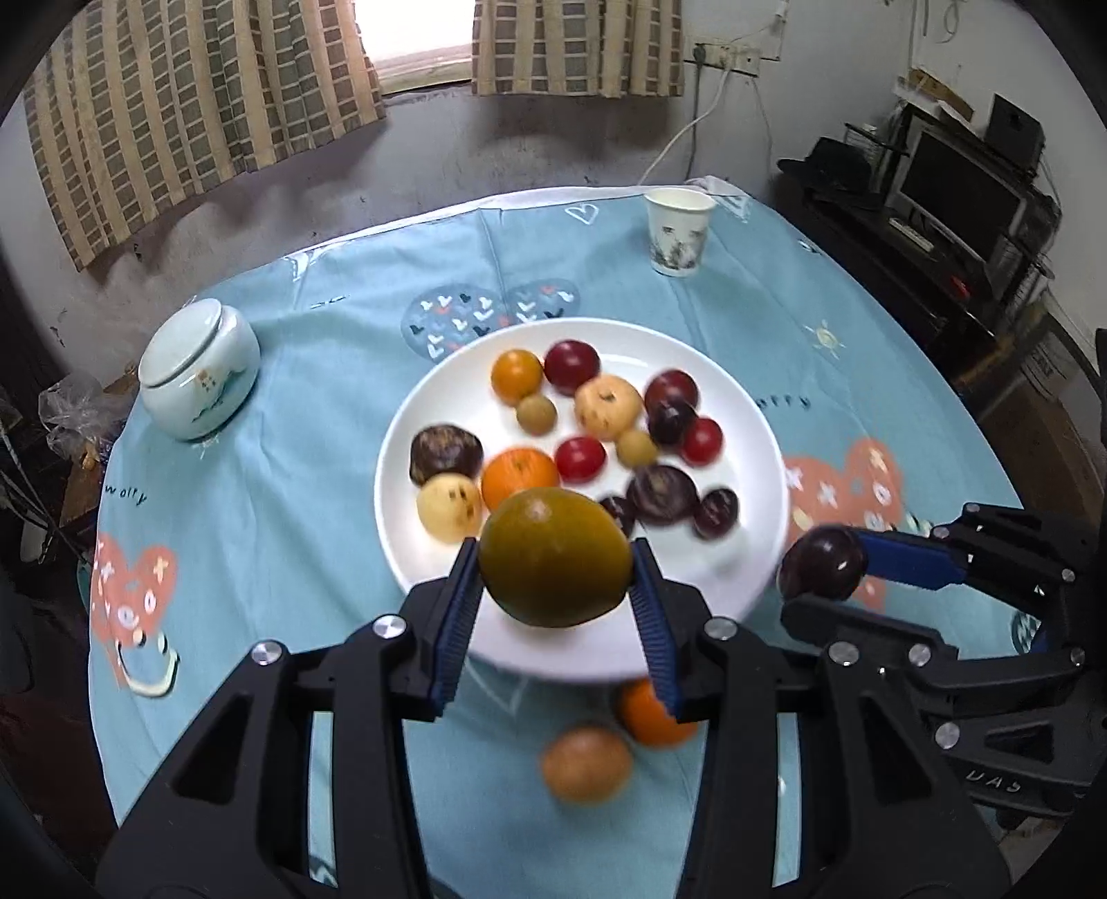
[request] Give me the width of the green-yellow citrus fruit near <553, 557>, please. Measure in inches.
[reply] 1.6 in.
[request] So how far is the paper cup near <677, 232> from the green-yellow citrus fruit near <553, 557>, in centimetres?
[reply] 37.1 cm.
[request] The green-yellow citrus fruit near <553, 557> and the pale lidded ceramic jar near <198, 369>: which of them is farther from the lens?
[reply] The pale lidded ceramic jar.
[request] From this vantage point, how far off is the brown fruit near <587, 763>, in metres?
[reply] 0.157 m.
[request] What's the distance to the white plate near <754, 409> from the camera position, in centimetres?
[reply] 26.8 cm.
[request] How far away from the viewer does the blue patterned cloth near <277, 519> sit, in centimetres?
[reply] 25.2 cm.
